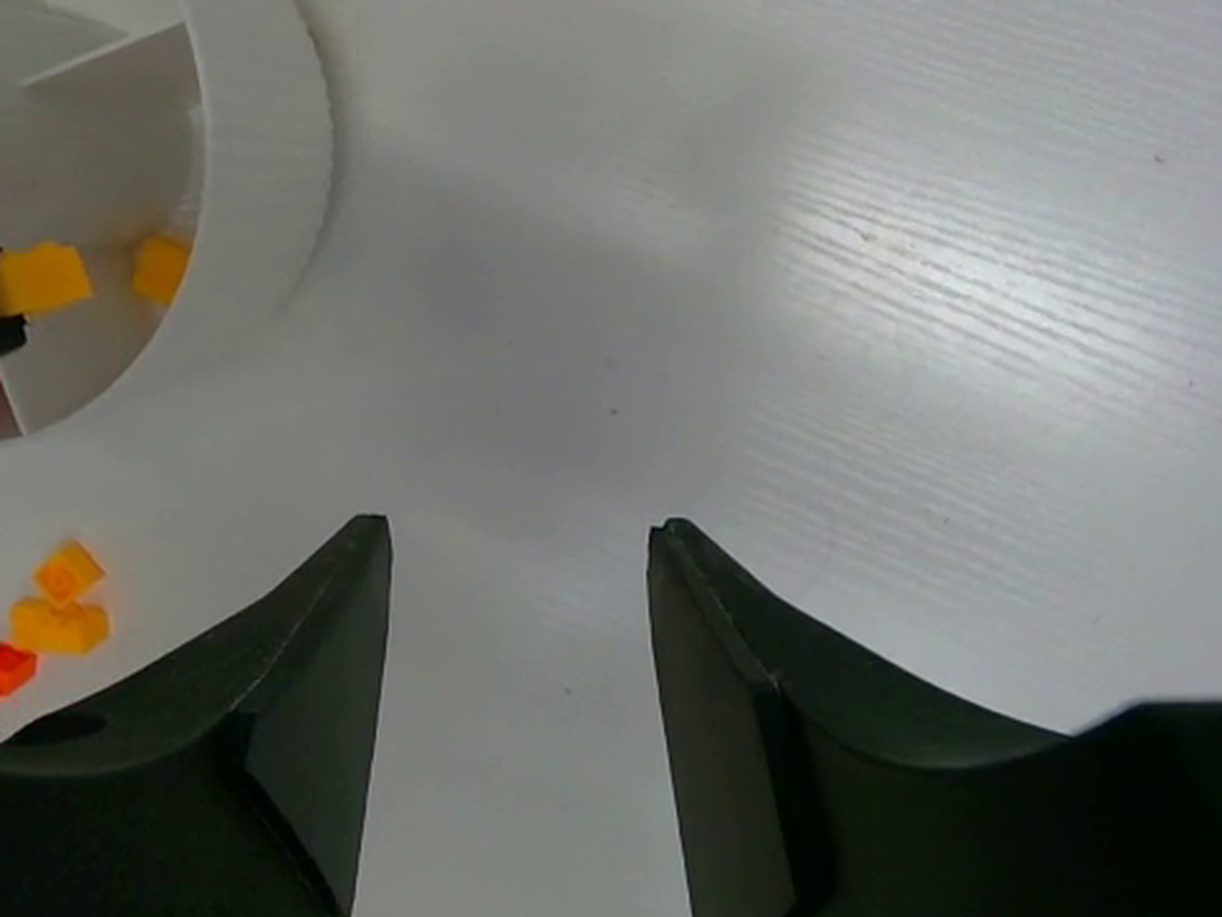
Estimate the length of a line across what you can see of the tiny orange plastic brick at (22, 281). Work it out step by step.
Physical size ≈ 1.1 cm
Opposite edges: (15, 252), (31, 314)
Apparent size = √((31 - 15)² + (314 - 252)²) = 64 px
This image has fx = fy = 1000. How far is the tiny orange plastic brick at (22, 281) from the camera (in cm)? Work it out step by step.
Distance = focal length · physical size / apparent size = 1000 · 1.1 / 64 = 17.2 cm
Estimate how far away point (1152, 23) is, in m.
0.25
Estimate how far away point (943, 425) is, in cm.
28.3
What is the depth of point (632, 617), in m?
0.31
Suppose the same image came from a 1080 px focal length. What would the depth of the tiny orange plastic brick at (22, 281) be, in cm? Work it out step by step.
Distance = focal length · physical size / apparent size = 1080 · 1.1 / 64 = 18.6 cm
